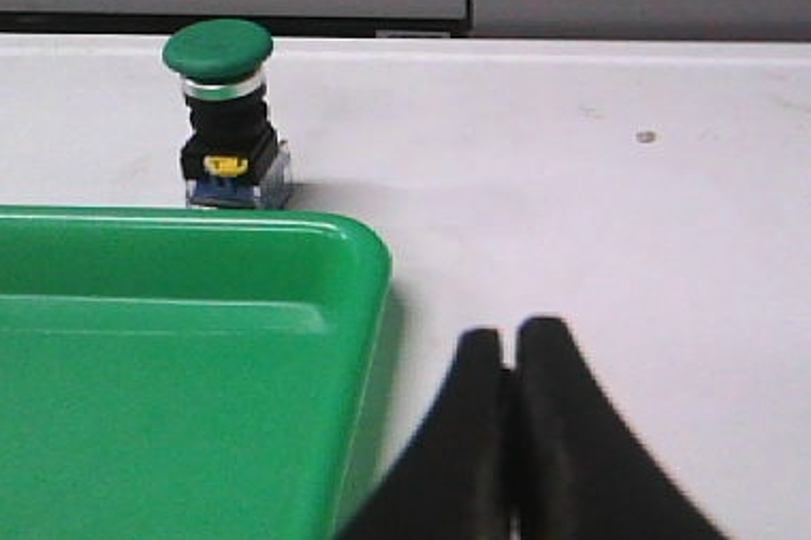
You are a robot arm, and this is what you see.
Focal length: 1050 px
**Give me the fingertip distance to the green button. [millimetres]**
approx 280 mm

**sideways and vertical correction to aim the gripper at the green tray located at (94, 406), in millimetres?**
131 mm left and 129 mm down, roughly.

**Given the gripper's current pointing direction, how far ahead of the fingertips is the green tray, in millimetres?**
Estimated 178 mm.

